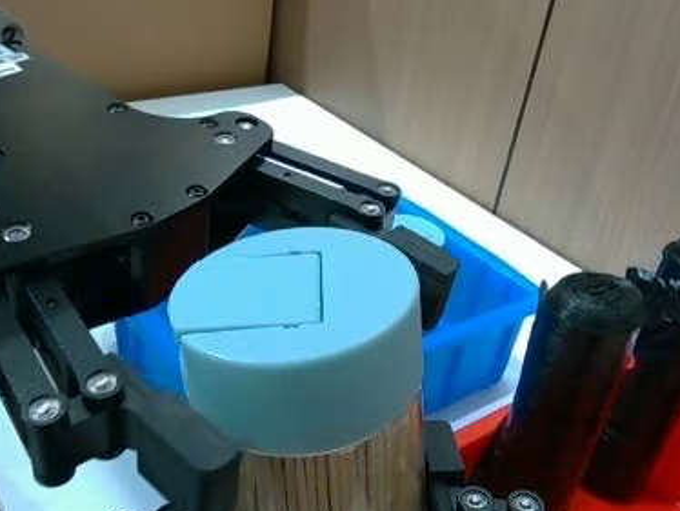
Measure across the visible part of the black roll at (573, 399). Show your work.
Physical span ≈ 3.8 cm
Endpoints: (520, 379), (605, 411)
Span in pixels = √((605 − 520)² + (411 − 379)²) = 91 px
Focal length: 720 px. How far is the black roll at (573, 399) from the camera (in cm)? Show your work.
Depth = focal length × physical span ÷ span in pixels = 720 × 3.8 ÷ 91 = 30.1 cm
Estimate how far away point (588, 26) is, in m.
0.57
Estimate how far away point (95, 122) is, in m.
0.18
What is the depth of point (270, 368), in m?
0.12
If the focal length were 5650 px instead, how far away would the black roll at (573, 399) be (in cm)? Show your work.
Depth = focal length × physical span ÷ span in pixels = 5650 × 3.8 ÷ 91 = 235.9 cm
